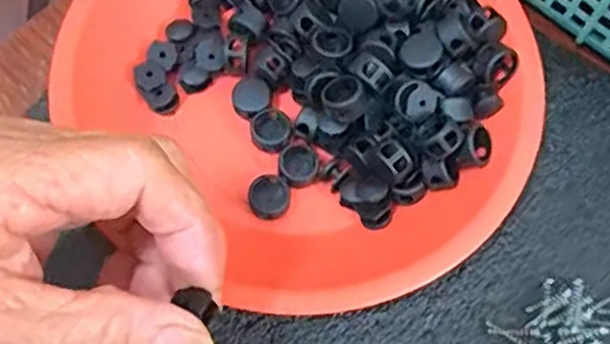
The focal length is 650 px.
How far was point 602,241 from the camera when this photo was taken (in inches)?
10.67

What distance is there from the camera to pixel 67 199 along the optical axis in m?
0.159

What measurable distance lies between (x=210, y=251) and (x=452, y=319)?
120 mm

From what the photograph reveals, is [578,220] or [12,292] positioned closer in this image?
[12,292]

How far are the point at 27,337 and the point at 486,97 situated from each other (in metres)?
0.192

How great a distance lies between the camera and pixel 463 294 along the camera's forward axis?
26.2cm

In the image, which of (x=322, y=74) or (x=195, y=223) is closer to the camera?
(x=195, y=223)

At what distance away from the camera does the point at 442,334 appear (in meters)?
0.256

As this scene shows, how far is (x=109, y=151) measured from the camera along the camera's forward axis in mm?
162

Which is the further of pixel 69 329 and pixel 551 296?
pixel 551 296

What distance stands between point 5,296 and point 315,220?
138 mm

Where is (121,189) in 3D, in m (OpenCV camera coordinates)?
(-0.046, 0.005, 0.164)

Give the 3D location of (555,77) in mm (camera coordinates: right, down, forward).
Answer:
(116, -44, 301)

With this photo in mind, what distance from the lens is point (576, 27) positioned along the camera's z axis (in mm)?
300

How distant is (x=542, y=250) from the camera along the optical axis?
269 mm

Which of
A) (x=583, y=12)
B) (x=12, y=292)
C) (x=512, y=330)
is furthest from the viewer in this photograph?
(x=583, y=12)

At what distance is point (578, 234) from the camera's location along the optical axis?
27.2 cm

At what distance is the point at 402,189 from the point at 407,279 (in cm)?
4.1

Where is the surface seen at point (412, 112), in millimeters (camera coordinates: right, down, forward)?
(42, -23, 255)

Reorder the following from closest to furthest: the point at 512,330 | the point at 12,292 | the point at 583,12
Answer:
the point at 12,292 < the point at 512,330 < the point at 583,12

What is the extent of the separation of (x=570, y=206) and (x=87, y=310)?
20.3 cm

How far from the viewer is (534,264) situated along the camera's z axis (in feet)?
0.876

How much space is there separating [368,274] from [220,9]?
14.0cm
